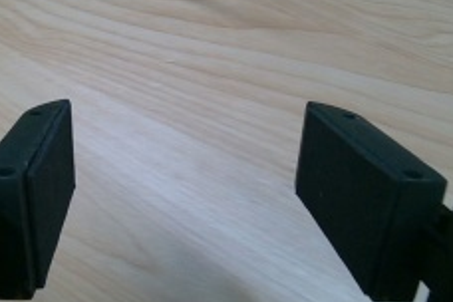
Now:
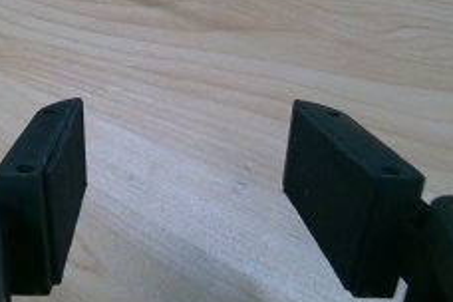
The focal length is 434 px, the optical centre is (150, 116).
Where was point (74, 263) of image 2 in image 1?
[125, 260]
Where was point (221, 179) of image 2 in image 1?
[268, 181]
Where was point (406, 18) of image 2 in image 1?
[443, 24]
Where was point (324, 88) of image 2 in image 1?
[366, 92]
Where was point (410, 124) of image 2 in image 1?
[450, 132]
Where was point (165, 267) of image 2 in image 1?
[219, 267]
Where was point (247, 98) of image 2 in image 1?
[289, 99]
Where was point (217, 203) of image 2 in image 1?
[266, 205]
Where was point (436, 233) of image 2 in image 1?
on the gripper
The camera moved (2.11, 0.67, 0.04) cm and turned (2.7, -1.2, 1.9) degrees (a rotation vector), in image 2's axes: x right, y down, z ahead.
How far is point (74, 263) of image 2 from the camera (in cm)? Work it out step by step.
Match in image 1: (125, 260)
Lens distortion: small
With the camera's turn undone = (125, 260) rotated by (-2.7, 1.2, -1.9) degrees = (139, 284)
Shift in x = 139 - 74 = 65 px
Pixels from centre = 139 - 150 = -11 px
Depth = (focal length × move right - pixels from centre × move ahead) / shift = (434 × 2.11 - (-11) × 0.04) / 65 = (915.74 - (-0.44)) / 65 = 916.18 / 65 = 14.1 cm
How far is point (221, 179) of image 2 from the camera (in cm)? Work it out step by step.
Match in image 1: (268, 181)
Lens distortion: small
With the camera's turn undone = (268, 181) rotated by (-2.7, 1.2, -1.9) degrees = (281, 198)
Shift in x = 281 - 221 = 60 px
Pixels from centre = 281 - 150 = 131 px
Depth = (focal length × move right - pixels from centre × move ahead) / shift = (434 × 2.11 - 131 × 0.04) / 60 = (915.74 - 5.24) / 60 = 910.5 / 60 = 15.2 cm
